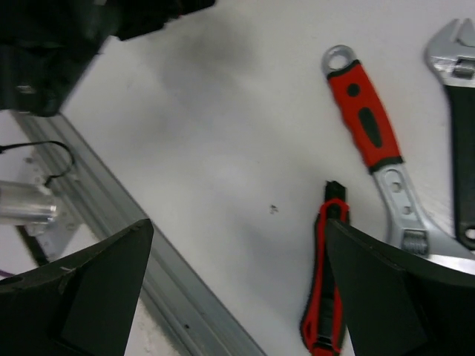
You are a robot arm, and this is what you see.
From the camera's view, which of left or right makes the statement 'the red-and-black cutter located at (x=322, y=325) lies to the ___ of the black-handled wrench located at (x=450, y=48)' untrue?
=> right
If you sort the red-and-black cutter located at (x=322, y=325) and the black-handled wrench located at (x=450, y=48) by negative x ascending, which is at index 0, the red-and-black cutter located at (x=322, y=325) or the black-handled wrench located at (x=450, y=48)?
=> the black-handled wrench
